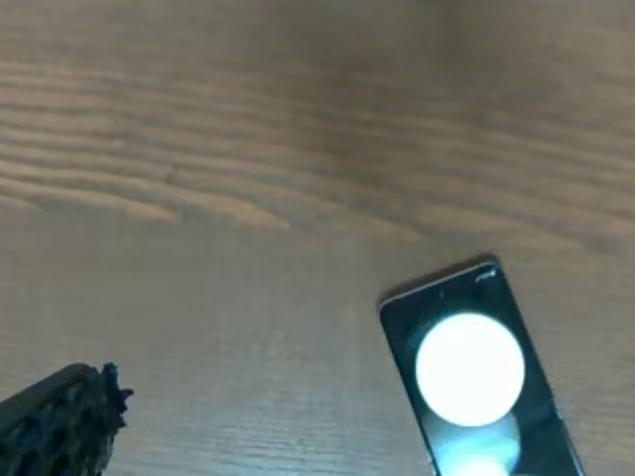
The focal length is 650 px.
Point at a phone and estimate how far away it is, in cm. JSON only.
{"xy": [482, 401], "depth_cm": 32.7}
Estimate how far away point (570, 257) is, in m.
0.353
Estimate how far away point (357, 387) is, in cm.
33.1
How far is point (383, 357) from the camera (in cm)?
33.5
